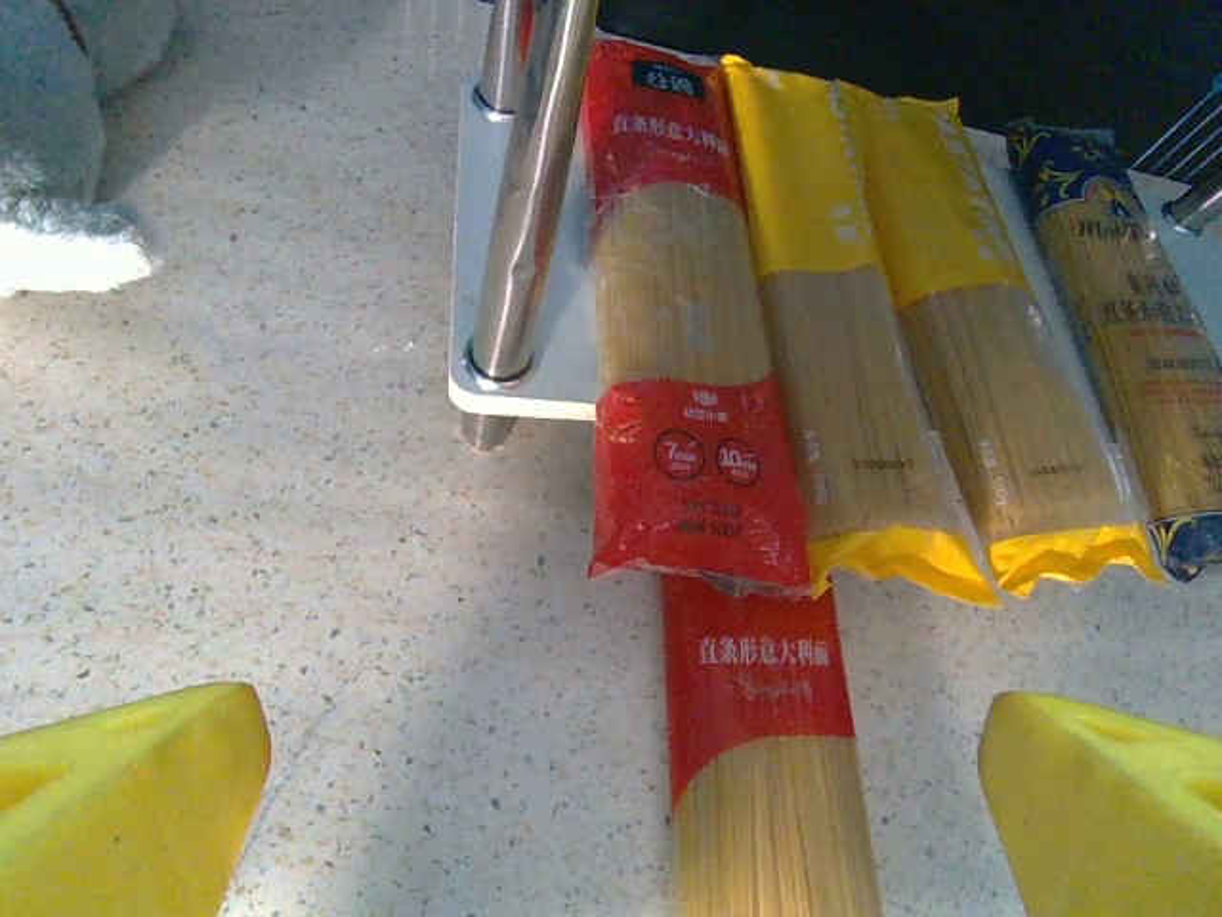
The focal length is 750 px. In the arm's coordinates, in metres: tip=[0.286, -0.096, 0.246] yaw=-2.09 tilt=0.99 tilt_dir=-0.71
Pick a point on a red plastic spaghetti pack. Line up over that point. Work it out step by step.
Red plastic spaghetti pack: pixel (697, 497)
Where the gripper would land: (455, 811)
Error right in the picture ≈ 0.070 m
Error up in the picture ≈ 0.103 m
Picture right, in the arm's axes = (cos(yaw), sin(yaw)) = (cos(-2.09), sin(-2.09)) = (-0.496, -0.868)
Picture up, in the arm's axes = (-sin(yaw), cos(yaw)) = (0.868, -0.496)
Move = error right × picture right + error up × picture up = 0.070 × (-0.496, -0.868) + 0.103 × (0.868, -0.496) = (0.055, -0.112) m
New position = tip + move = (0.286, -0.096) + (0.055, -0.112) = (0.341, -0.208) m
Length of the move = √(0.055² + (-0.112)²) = 0.125 m
Lined up to begin with (within 0.02 m)? 0.125 ≥ 0.02, so no
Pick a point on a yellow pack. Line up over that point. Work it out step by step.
Yellow pack: pixel (875, 488)
Where the gripper would land: (455, 811)
Error right in the picture ≈ 0.145 m
Error up in the picture ≈ 0.116 m
Picture right, in the arm's axes = (cos(yaw), sin(yaw)) = (cos(-2.09), sin(-2.09)) = (-0.496, -0.868)
Picture up, in the arm's axes = (-sin(yaw), cos(yaw)) = (0.868, -0.496)
Move = error right × picture right + error up × picture up = 0.145 × (-0.496, -0.868) + 0.116 × (0.868, -0.496) = (0.029, -0.183) m
New position = tip + move = (0.286, -0.096) + (0.029, -0.183) = (0.315, -0.279) m
Length of the move = √(0.029² + (-0.183)²) = 0.185 m
Lined up to begin with (within 0.02 m)? 0.185 ≥ 0.02, so no
